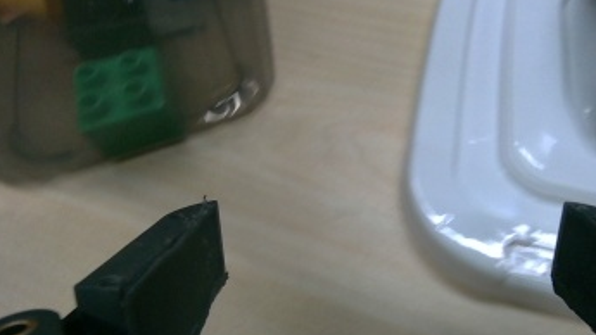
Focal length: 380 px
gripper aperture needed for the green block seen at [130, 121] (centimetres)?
3.3
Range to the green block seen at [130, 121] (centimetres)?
14.1
